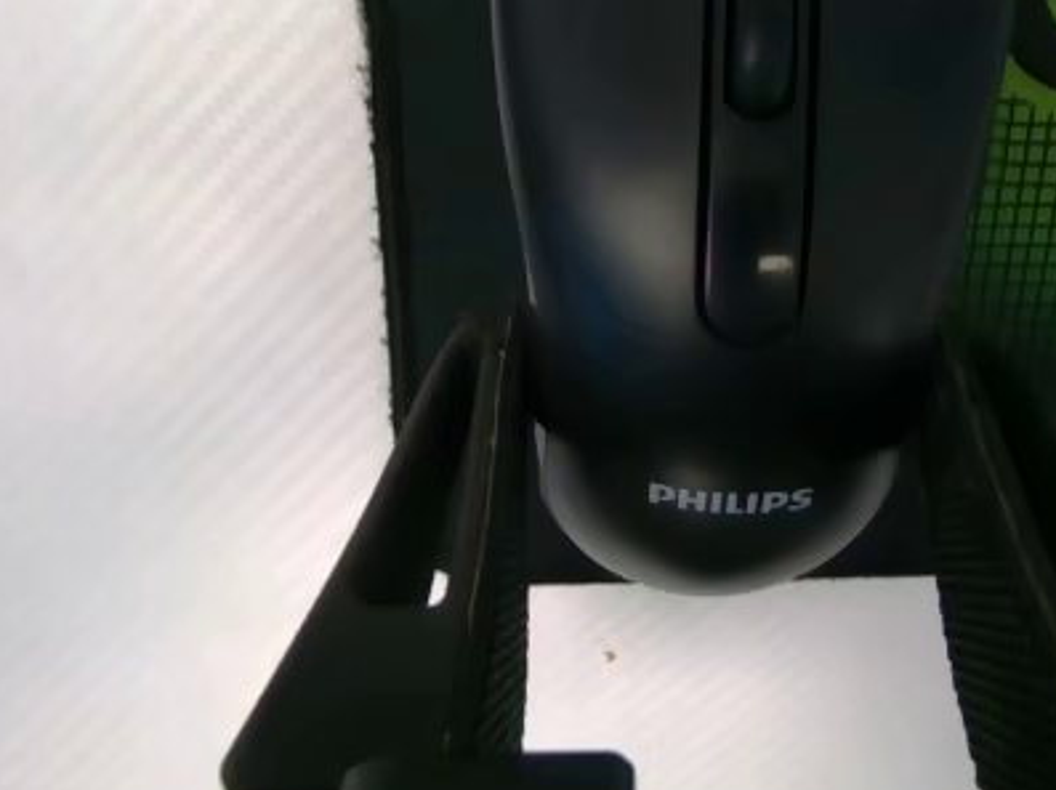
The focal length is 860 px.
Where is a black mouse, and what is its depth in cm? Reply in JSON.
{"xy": [751, 35], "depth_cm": 8.7}
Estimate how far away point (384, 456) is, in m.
0.17
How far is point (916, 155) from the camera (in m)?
0.09
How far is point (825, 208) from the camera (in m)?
0.09
